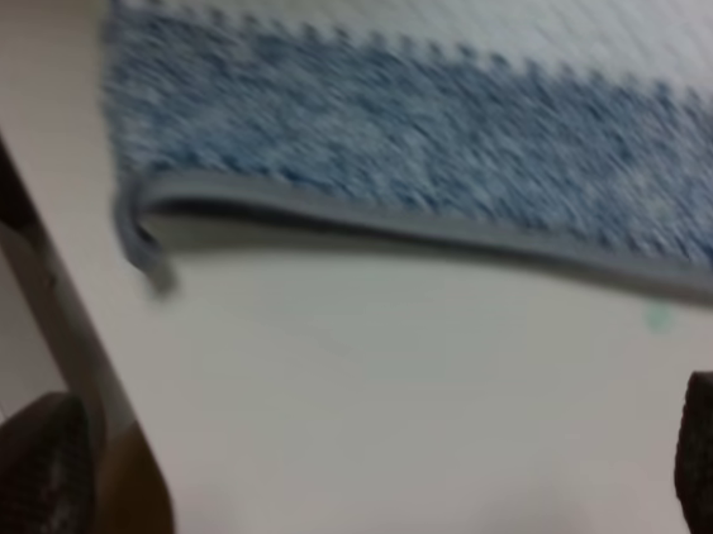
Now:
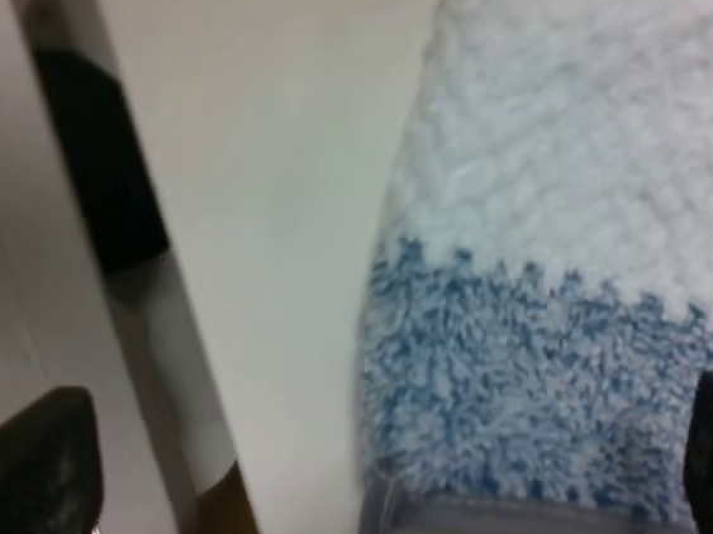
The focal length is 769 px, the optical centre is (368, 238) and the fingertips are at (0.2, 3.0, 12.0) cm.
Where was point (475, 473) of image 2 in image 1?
[183, 152]
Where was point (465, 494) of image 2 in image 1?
[175, 165]
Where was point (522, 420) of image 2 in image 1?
[222, 122]
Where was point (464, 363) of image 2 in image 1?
[171, 83]
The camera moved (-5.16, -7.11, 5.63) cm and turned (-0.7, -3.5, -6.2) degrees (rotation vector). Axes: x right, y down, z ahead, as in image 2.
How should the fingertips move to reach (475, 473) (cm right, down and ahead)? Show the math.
Match in image 1: (183, 152)
Lens distortion: small
Corrected for the turn = (183, 152) rotated by (0.7, 3.5, 6.2) degrees = (242, 127)
Disparity in y = 127 − 473 = -346 px
Pixels from centre = 127 − 238 = -111 px
Depth = (focal length × move down − pixels from centre × move ahead) / disparity = (769 × (-7.11) − (-111) × 5.63) / (-346) = (-5467.59 − (-624.93)) / (-346) = -4842.66 / (-346) = 14.0 cm
Right of the camera = (x − centre x) × depth / focal length = (475 − 368) × 14.0 / 769 = 1.9 cm
Down from the camera = (y − centre y) × depth / focal length = (473 − 238) × 14.0 / 769 = 4.3 cm
From the fingertips = (right, down, depth) − fingertips = (1.9, 4.3, 14.0) − (0.2, 3.0, 12.0) = (1.7, 1.3, 2.0) cm
Between the fingers? no
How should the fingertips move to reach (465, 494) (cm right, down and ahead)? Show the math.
Match in image 1: (175, 165)
Lens distortion: small
Corrected for the turn = (175, 165) rotated by (0.7, 3.5, 6.2) degrees = (233, 139)
Disparity in y = 139 − 494 = -355 px
Pixels from centre = 139 − 238 = -99 px
Depth = (focal length × move down − pixels from centre × move ahead) / disparity = (769 × (-7.11) − (-99) × 5.63) / (-355) = (-5467.59 − (-557.37)) / (-355) = -4910.22 / (-355) = 13.8 cm
Right of the camera = (x − centre x) × depth / focal length = (465 − 368) × 13.8 / 769 = 1.7 cm
Down from the camera = (y − centre y) × depth / focal length = (494 − 238) × 13.8 / 769 = 4.6 cm
From the fingertips = (right, down, depth) − fingertips = (1.7, 4.6, 13.8) − (0.2, 3.0, 12.0) = (1.5, 1.6, 1.8) cm
Between the fingers? no
